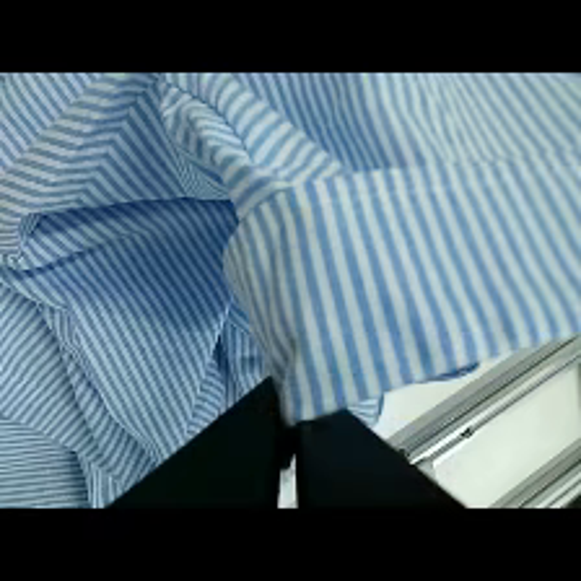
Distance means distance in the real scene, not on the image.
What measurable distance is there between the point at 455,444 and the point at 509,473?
0.08m

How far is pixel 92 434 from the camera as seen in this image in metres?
0.30

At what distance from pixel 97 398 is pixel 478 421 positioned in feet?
0.94

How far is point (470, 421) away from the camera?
0.45 m

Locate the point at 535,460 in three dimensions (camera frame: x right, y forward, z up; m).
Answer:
(0.213, 0.501, -0.128)

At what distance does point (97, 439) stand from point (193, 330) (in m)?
0.07

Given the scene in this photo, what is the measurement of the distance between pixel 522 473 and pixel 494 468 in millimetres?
35

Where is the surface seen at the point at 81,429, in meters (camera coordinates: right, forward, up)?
(-0.090, 0.298, -0.061)

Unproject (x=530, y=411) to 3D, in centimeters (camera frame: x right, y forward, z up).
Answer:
(20.1, 48.1, -8.5)

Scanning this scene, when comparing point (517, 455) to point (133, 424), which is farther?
point (517, 455)

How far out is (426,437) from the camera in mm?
441

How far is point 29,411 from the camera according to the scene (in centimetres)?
29.2

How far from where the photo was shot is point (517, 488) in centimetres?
49.3

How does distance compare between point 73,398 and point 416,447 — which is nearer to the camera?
point 73,398

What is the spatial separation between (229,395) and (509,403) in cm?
25.0

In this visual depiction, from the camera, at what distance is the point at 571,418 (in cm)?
50.7

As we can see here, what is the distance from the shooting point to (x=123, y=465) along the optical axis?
0.30 meters

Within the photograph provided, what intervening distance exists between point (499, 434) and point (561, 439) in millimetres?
74

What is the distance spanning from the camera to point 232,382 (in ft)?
0.99

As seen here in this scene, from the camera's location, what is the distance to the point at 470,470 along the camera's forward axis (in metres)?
0.47
